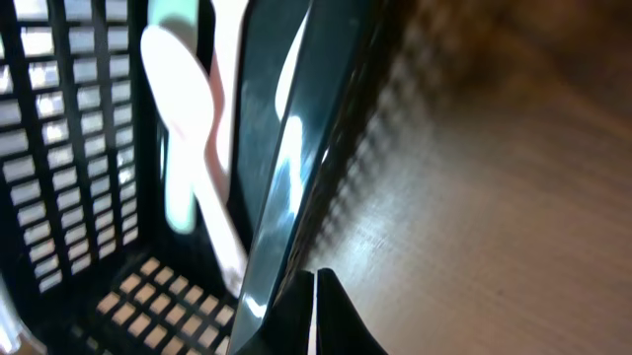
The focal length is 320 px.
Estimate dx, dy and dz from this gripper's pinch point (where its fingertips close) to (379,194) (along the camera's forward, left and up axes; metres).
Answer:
(0.052, -0.031, 0.026)

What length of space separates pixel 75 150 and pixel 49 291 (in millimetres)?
84

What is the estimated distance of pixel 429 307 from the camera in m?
0.16

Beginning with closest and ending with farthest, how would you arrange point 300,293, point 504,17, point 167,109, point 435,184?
1. point 300,293
2. point 504,17
3. point 435,184
4. point 167,109

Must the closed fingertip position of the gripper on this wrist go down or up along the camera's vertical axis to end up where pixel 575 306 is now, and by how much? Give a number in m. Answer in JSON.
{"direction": "down", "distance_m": 0.019}

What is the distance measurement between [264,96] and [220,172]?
49 mm

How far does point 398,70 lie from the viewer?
121 millimetres

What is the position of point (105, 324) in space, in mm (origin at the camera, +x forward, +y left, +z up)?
(186, 122, -87)

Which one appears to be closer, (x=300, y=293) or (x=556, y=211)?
(x=300, y=293)

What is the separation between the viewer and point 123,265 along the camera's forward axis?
20.6cm

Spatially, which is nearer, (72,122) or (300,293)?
(300,293)

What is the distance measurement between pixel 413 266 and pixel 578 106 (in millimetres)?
93

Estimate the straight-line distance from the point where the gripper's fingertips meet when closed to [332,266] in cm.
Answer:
8.5

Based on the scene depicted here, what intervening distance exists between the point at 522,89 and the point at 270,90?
96mm

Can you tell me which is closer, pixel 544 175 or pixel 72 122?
pixel 544 175

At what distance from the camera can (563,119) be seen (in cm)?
10.6

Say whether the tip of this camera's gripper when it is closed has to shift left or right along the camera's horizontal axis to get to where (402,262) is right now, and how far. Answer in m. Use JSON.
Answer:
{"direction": "right", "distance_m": 0.044}

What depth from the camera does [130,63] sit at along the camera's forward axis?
0.504 feet

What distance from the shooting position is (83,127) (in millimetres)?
149

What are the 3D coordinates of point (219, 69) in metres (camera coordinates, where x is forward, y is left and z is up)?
(0.142, 0.041, 0.047)

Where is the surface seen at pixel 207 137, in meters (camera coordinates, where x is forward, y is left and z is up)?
(0.157, 0.052, 0.019)

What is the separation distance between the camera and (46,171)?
0.471ft

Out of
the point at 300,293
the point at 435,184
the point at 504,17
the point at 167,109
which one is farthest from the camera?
the point at 167,109

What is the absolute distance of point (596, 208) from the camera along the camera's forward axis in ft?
0.37

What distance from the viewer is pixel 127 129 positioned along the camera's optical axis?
0.551 feet

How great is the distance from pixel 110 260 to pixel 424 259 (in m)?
0.18

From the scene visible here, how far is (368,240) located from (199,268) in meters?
0.12
